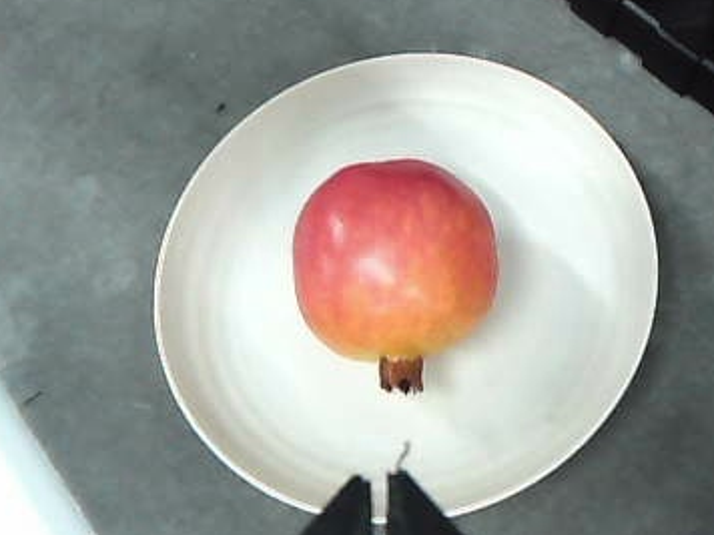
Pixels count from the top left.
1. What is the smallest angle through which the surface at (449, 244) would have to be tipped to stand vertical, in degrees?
42
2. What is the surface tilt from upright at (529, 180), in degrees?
72
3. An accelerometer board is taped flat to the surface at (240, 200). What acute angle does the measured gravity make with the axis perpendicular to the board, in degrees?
37
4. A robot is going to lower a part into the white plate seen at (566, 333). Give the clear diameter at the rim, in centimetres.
19.1
